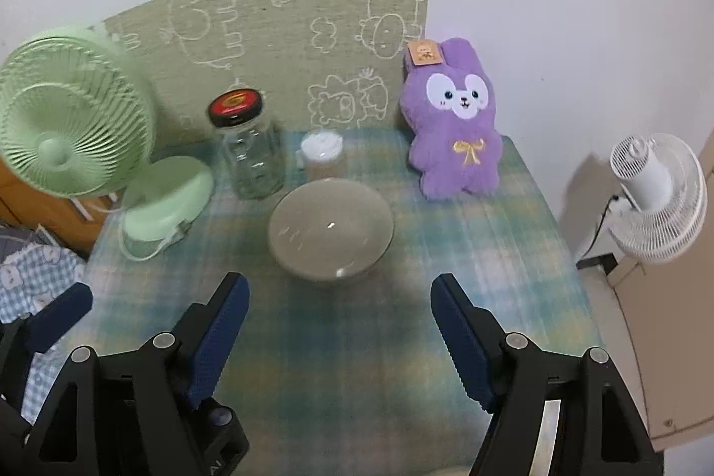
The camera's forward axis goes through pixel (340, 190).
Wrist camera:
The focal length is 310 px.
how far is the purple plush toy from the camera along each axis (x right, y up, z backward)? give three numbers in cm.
(13.9, 12.5, -36.2)

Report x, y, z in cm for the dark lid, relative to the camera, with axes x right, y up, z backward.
(-11.7, 10.8, -34.2)

